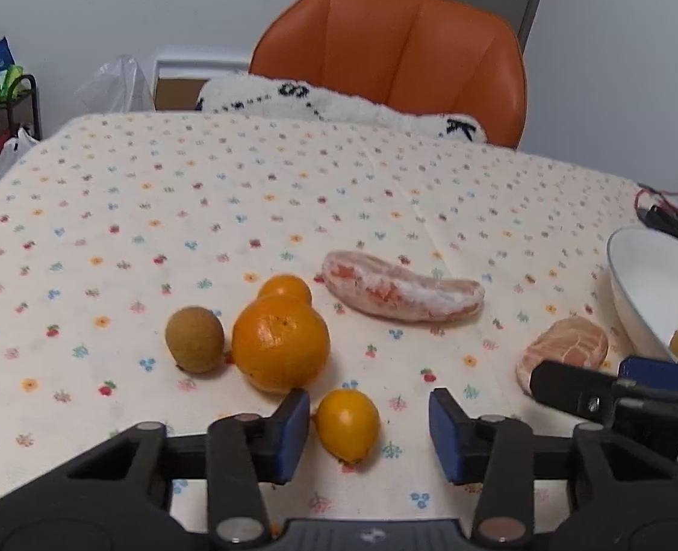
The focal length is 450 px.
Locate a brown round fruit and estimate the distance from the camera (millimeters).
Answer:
[195, 339], 172 millimeters

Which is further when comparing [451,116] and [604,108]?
[604,108]

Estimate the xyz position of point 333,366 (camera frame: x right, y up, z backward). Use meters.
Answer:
(-0.003, -0.041, -0.198)

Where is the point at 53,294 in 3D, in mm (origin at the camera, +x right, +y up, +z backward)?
(-149, -8, -199)

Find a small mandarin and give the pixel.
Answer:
(286,289)

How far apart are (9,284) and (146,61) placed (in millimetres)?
1549

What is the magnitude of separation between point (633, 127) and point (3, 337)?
55.17 inches

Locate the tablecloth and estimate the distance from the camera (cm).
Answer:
(315, 203), 31.0 cm

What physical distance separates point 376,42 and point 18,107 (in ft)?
4.613

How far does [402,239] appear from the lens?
0.291 m

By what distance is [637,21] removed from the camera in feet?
3.127

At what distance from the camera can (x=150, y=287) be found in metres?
0.217

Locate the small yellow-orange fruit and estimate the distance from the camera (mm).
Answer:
(347, 425), 155 mm

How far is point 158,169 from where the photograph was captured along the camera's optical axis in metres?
0.316

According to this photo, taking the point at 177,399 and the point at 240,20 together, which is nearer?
the point at 177,399

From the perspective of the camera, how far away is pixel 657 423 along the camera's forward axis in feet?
0.327

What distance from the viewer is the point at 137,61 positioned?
128.0 cm

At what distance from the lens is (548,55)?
4.577ft

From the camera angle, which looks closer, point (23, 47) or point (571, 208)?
point (571, 208)

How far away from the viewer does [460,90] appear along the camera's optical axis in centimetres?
70.5

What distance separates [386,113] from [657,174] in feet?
2.692
